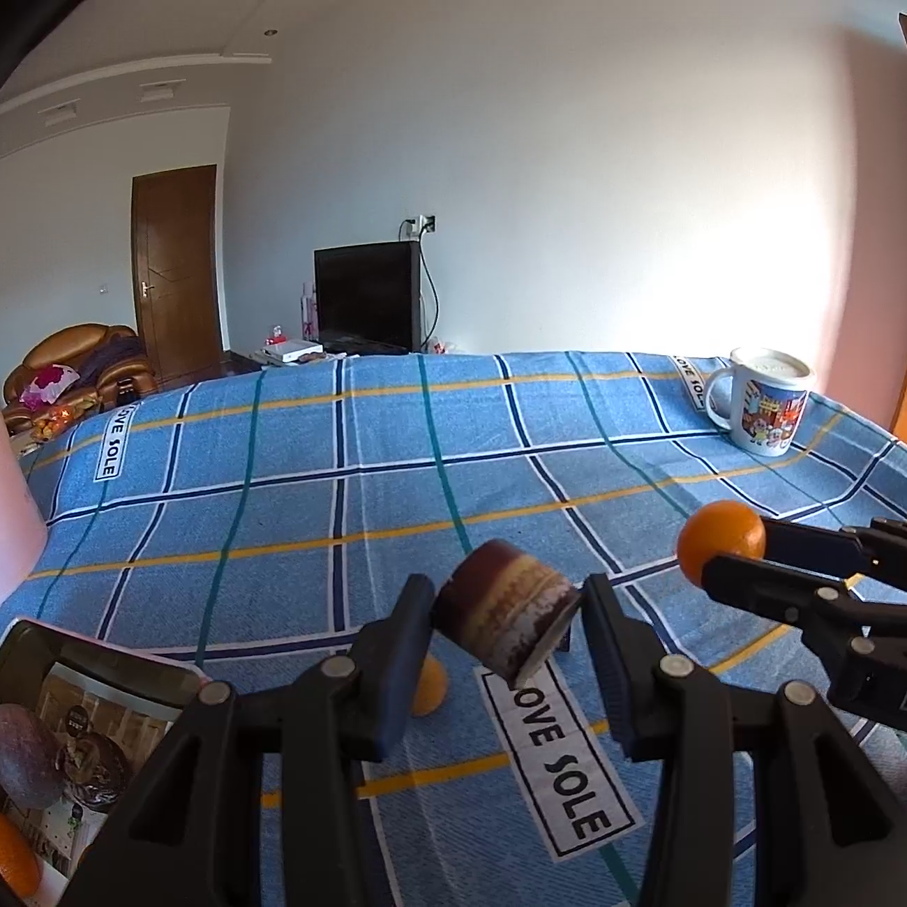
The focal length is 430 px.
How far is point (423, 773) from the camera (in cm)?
13.0
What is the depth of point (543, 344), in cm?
137.6
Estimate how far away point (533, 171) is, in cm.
112.8
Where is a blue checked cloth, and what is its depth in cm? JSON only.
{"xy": [268, 515], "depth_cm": 26.3}
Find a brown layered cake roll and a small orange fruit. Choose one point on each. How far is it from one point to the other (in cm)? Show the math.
Brown layered cake roll: pixel (501, 605), depth ≈ 10.2 cm
Small orange fruit: pixel (726, 527), depth ≈ 14.6 cm
Offset across the image ≈ 8.5 cm
Depth offset = 14.6 − 10.2 = 4.4 cm
Distance = √(offset across the image² + depth offset²) = √(8.5² + 4.4²) = 9.6 cm
